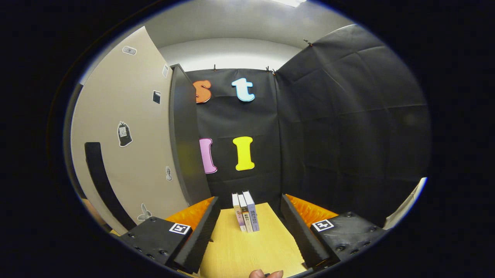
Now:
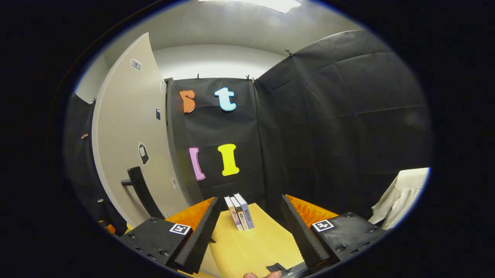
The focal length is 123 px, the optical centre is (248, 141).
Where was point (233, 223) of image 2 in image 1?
[237, 224]
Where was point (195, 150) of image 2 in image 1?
[208, 141]
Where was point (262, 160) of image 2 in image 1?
[280, 157]
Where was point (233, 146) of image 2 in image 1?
[250, 139]
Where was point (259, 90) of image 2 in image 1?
[280, 81]
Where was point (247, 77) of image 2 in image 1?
[267, 68]
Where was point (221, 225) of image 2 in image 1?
[223, 225]
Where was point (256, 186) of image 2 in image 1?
[272, 184]
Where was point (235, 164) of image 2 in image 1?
[251, 159]
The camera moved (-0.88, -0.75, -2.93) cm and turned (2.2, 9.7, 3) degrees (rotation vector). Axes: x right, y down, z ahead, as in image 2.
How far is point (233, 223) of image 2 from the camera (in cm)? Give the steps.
In image 1: (237, 224)
Lens distortion: too large to triangulate
Estimated depth: about 23.1 cm
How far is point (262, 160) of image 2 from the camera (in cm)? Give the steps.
In image 1: (280, 157)
Lens distortion: small
With the camera's turn undone = (280, 157) rotated by (-2.2, -9.7, -3) degrees = (260, 160)
Shift in x = 260 - 262 = -2 px, too small to triangulate
Estimated depth: about 42.2 cm
